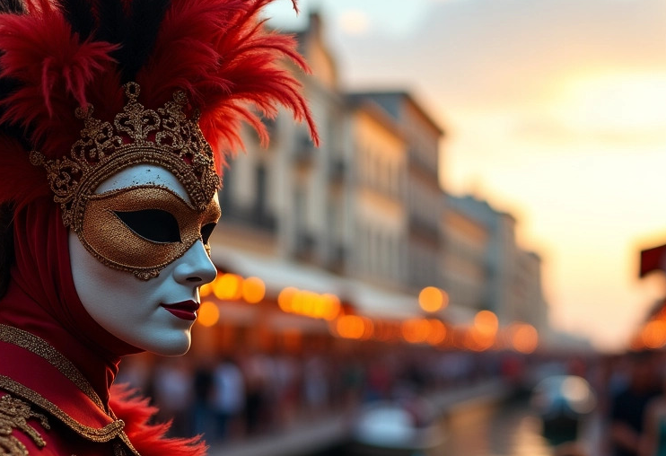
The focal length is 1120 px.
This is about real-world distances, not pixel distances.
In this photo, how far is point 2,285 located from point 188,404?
17453mm

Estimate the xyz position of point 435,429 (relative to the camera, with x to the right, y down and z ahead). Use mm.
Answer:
(2350, 4613, 25364)

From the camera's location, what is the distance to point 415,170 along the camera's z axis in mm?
64909

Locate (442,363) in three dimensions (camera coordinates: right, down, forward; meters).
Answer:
(4.67, 5.77, 47.18)

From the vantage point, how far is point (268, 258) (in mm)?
36250

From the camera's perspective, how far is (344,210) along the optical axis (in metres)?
47.8

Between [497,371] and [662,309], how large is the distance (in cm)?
2996

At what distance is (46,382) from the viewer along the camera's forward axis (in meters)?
1.80

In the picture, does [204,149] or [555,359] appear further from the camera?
[555,359]

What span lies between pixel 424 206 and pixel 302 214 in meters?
27.4

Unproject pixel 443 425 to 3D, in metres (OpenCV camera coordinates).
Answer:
(3.24, 5.76, 32.37)

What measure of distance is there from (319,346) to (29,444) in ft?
134

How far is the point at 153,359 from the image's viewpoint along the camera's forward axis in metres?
22.5

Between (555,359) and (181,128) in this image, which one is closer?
(181,128)

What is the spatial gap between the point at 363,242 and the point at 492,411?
12.3 metres

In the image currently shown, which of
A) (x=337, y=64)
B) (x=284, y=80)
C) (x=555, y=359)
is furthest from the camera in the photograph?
(x=555, y=359)

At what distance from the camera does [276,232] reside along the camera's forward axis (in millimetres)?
37159

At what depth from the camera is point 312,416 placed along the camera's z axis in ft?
92.8

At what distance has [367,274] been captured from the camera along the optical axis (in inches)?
2061

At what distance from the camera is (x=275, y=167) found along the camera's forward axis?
3872 centimetres

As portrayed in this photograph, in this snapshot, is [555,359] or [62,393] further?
[555,359]

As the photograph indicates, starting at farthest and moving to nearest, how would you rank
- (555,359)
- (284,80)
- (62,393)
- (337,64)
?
1. (555,359)
2. (337,64)
3. (284,80)
4. (62,393)

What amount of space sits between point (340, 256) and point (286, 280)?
851 inches
